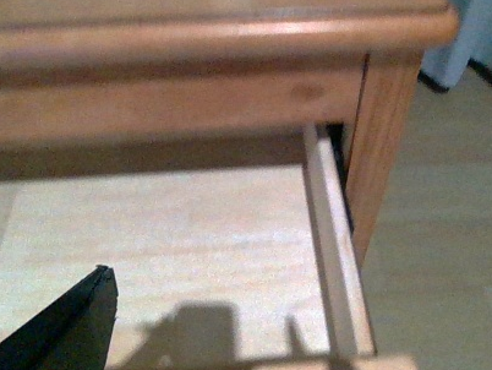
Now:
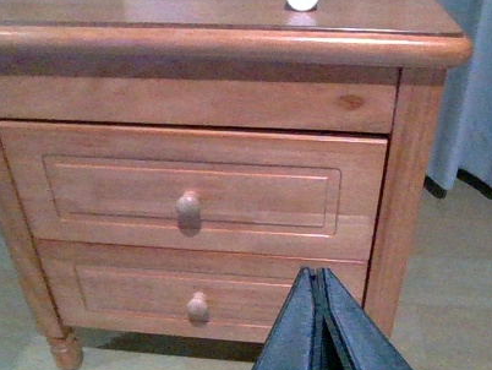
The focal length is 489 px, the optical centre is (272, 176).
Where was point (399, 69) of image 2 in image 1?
[367, 54]
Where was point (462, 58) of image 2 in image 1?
[447, 38]
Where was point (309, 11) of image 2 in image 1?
out of view
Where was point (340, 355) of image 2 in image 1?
on the gripper
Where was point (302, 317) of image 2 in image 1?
on the gripper
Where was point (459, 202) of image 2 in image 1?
hidden
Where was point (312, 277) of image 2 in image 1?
on the gripper
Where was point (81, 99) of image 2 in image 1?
out of view
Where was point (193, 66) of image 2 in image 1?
[99, 70]
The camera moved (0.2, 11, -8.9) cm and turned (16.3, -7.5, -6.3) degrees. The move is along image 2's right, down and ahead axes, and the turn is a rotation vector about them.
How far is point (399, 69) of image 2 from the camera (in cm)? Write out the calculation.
Match in image 1: (367, 54)
Lens distortion: small
With the camera's turn undone = (367, 54) rotated by (-16.3, 7.5, 6.3) degrees = (438, 208)
Parallax in y = 208 - 69 = 139 px
Pixels from centre = 208 - 176 = 32 px
Depth = (focal length * move down - pixels from centre * move ahead) / parallax = (489 * 11 - 32 * (-8.9)) / 139 = (5379 - (-284.8)) / 139 = 5663.8 / 139 = 40.7 cm
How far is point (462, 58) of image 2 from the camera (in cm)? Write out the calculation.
Match in image 1: (447, 38)
Lens distortion: small
With the camera's turn undone = (447, 38) rotated by (-16.3, 7.5, 6.3) degrees = (523, 201)
Parallax in y = 201 - 58 = 143 px
Pixels from centre = 201 - 176 = 25 px
Depth = (focal length * move down - pixels from centre * move ahead) / parallax = (489 * 11 - 25 * (-8.9)) / 143 = (5379 - (-222.5)) / 143 = 5601.5 / 143 = 39.2 cm
